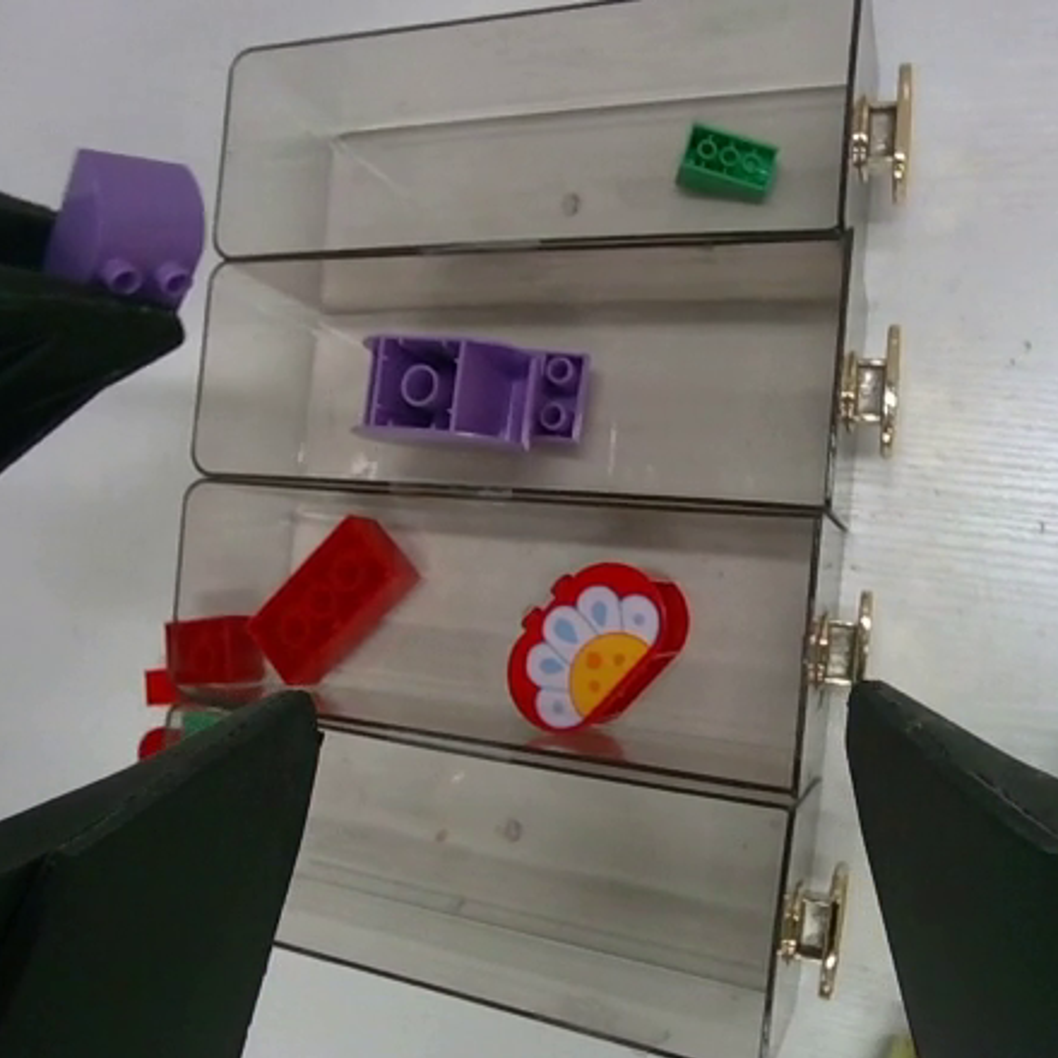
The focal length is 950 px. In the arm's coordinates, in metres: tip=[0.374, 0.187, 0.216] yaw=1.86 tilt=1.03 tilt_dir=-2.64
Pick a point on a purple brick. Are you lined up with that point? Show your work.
Purple brick: at (131, 227)
Spot straight below the gripper: (781, 700)
Gap right in the picture: about -0.138 m
Gap up in the picture: about 0.122 m
Picture right, in the arm's axes = (cos(yaw), sin(yaw)) = (cos(1.86), sin(1.86)) = (-0.285, 0.958)
Picture up, in the arm's axes = (-sin(yaw), cos(yaw)) = (-0.958, -0.285)
Move = gap right * picture right + gap up * picture up = -0.138 * (-0.285, 0.958) + 0.122 * (-0.958, -0.285) = (-0.078, -0.167) m
Goal = tip + move = (0.374, 0.187) + (-0.078, -0.167) = (0.296, 0.020) m
Length of the move = sqrt((-0.078)^2 + (-0.167)^2) = 0.184 m
Lined up (within 0.02 m)? 0.184 >= 0.02, so no
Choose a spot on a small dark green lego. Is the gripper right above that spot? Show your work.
Small dark green lego: at (729, 167)
Spot straight below the gripper: (781, 700)
Gap right in the picture: about -0.010 m
Gap up in the picture: about 0.184 m
Picture right, in the arm's axes = (cos(yaw), sin(yaw)) = (cos(1.86), sin(1.86)) = (-0.285, 0.958)
Picture up, in the arm's axes = (-sin(yaw), cos(yaw)) = (-0.958, -0.285)
Move = gap right * picture right + gap up * picture up = -0.010 * (-0.285, 0.958) + 0.184 * (-0.958, -0.285) = (-0.173, -0.062) m
Goal = tip + move = (0.374, 0.187) + (-0.173, -0.062) = (0.201, 0.125) m
Length of the move = sqrt((-0.173)^2 + (-0.062)^2) = 0.184 m
Lined up (within 0.02 m)? 0.184 >= 0.02, so no
